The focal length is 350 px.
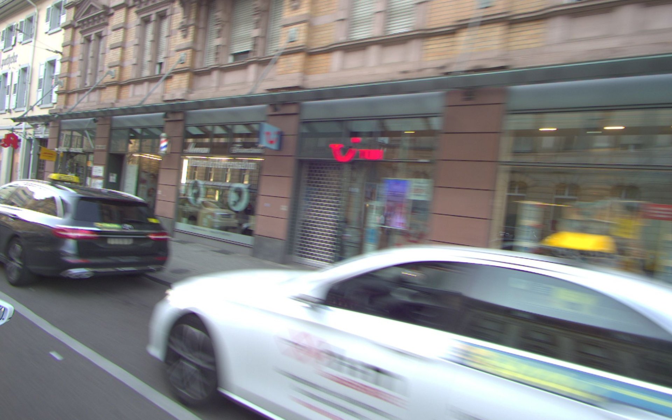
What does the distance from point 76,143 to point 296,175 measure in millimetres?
11469

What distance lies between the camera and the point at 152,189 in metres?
12.4

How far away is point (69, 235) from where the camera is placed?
4384mm

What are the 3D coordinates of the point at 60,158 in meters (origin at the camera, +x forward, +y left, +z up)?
(15.12, 12.12, 2.57)

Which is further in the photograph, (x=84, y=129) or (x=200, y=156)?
(x=84, y=129)

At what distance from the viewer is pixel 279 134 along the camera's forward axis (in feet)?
27.3

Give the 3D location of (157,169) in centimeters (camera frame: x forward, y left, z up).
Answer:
(1279, 667, 177)

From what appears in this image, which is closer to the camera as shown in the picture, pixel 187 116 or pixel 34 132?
pixel 187 116

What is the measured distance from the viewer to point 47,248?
450 cm

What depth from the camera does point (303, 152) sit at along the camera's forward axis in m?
8.14

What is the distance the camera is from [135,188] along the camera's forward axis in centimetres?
1193

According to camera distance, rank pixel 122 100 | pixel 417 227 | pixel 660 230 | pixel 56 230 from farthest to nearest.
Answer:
pixel 122 100 > pixel 660 230 > pixel 417 227 > pixel 56 230

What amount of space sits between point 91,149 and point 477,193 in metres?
14.2

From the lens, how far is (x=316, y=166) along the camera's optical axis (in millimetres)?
8451

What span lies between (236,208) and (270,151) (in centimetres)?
180

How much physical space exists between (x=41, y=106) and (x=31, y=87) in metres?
1.80

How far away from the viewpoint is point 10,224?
5090 mm

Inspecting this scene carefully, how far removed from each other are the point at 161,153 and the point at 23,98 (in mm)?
14683

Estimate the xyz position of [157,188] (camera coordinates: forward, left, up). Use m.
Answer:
(10.95, 5.71, 0.93)

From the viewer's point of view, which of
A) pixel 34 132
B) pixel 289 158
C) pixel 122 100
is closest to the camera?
pixel 289 158

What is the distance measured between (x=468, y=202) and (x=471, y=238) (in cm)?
60

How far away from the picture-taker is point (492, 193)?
595 centimetres
